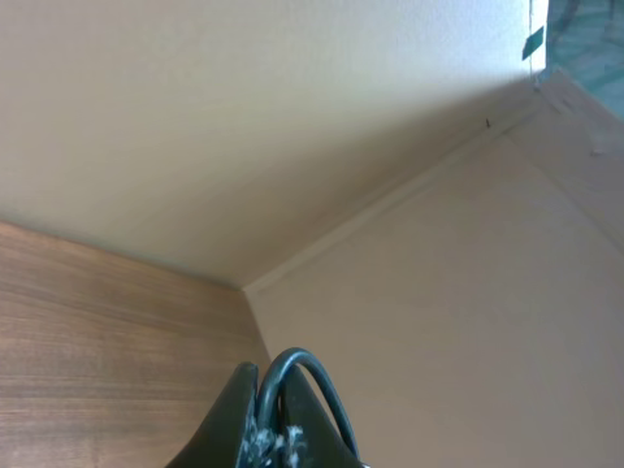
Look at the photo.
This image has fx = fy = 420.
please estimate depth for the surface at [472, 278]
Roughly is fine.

It's 0.81 meters away.

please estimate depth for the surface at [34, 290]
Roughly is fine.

It's 0.51 meters away.

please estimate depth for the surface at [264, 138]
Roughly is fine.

It's 0.64 meters away.

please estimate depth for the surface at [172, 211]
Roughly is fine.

It's 0.68 meters away.

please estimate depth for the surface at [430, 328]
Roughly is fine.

It's 0.81 meters away.

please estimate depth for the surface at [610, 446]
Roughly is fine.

It's 0.66 meters away.

